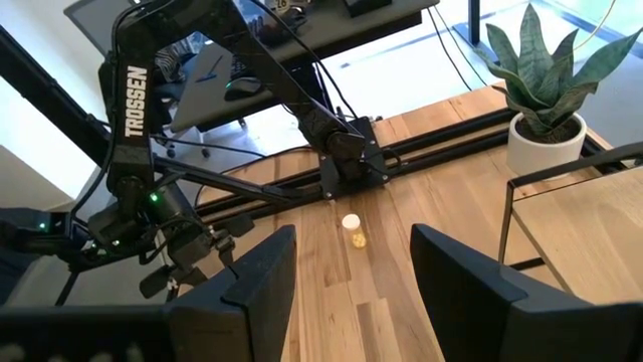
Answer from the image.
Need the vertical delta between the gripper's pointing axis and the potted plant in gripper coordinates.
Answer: 17mm up
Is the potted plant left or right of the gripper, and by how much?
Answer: 275mm to the right
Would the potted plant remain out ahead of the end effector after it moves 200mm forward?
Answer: Yes
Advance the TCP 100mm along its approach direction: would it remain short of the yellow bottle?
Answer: Yes
